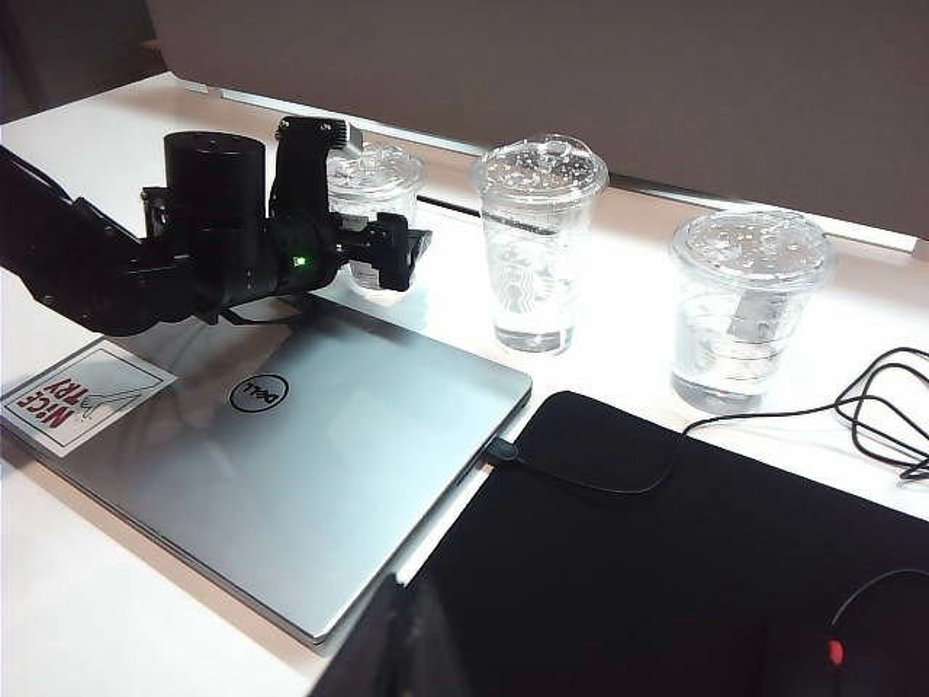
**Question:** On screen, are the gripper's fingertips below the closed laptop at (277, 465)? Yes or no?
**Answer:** Yes

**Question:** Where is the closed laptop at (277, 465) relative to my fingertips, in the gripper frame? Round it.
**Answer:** Left by 12 cm, down by 20 cm, forward by 25 cm

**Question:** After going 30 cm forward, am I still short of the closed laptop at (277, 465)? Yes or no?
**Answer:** No

